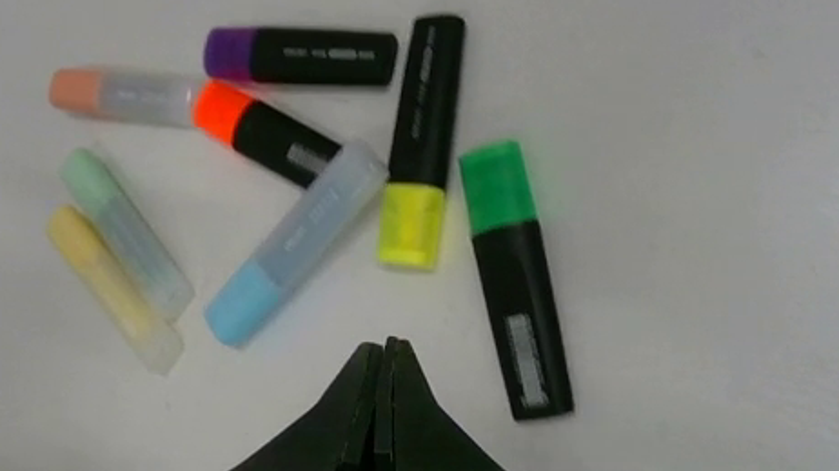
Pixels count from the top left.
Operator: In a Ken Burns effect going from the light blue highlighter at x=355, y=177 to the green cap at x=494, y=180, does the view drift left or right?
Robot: Right.
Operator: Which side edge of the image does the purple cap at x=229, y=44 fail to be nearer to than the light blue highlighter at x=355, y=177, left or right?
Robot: Right.
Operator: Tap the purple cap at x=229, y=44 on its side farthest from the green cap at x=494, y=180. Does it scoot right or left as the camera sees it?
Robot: Right.
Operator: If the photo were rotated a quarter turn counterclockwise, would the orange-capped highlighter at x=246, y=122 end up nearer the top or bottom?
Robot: Bottom.
